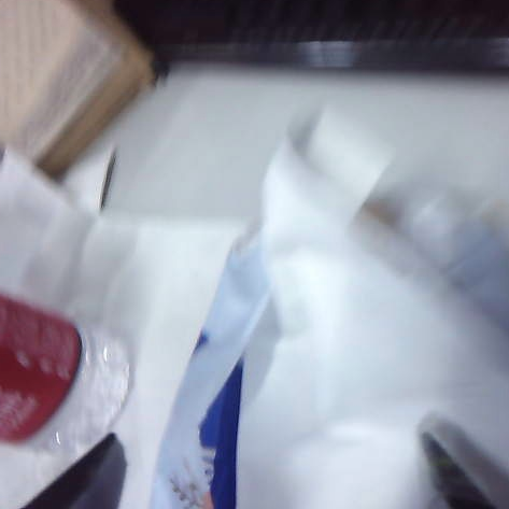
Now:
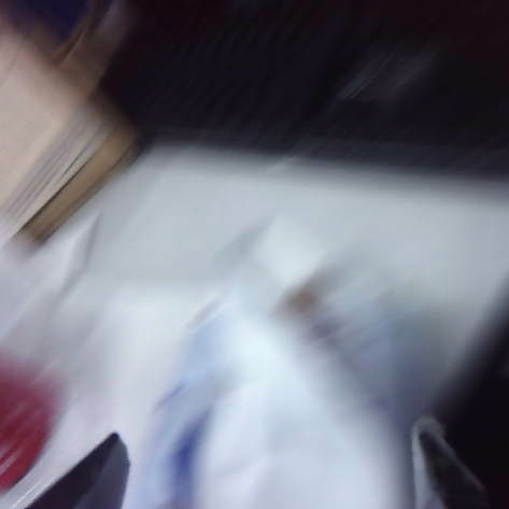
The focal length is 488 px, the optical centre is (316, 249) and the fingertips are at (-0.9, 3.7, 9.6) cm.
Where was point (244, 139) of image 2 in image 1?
[276, 49]
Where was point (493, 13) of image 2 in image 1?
out of view
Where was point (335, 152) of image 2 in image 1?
[388, 55]
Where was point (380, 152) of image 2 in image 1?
[447, 50]
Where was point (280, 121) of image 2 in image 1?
[318, 22]
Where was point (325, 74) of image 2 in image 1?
out of view
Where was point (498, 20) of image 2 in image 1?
out of view
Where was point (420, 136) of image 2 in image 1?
[502, 23]
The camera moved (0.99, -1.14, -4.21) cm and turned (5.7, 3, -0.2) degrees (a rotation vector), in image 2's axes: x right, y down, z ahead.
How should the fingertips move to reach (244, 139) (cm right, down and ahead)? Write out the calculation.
Same point in image 1: (276, 49)
Lens distortion: small
Without the rotation = (276, 49) rotated by (-5.7, -3, 0.2) degrees = (253, 103)
Parallax in y = 103 - 139 = -36 px
Pixels from centre = 103 - 249 = -146 px
Depth = (focal length * move down - pixels from centre * move ahead) / parallax = (488 * (-1.14) - (-146) * (-4.21)) / (-36) = (-556.32 - 614.66) / (-36) = -1170.98 / (-36) = 32.5 cm
Right of the camera = (x - centre x) * depth / focal length = (244 - 316) * 32.5 / 488 = -4.8 cm
Down from the camera = (y - centre y) * depth / focal length = (139 - 249) * 32.5 / 488 = -7.3 cm
From the fingertips = (right, down, depth) - fingertips = (-4.8, -7.3, 32.5) - (-0.9, 3.7, 9.6) = (-3.9, -11.0, 22.9) cm
Between the fingers? no
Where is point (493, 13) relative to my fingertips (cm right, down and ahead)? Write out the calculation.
Same point in image 1: out of view, so can't triangulate
Estimated depth: about 25.1 cm
Right of the camera: about 9.0 cm
Down from the camera: about -12.0 cm
From the fingertips = (right, down, depth) - fingertips = (9.0, -12.0, 25.1) - (-0.9, 3.7, 9.6) = (9.9, -15.7, 15.5) cm
Between the fingers? no
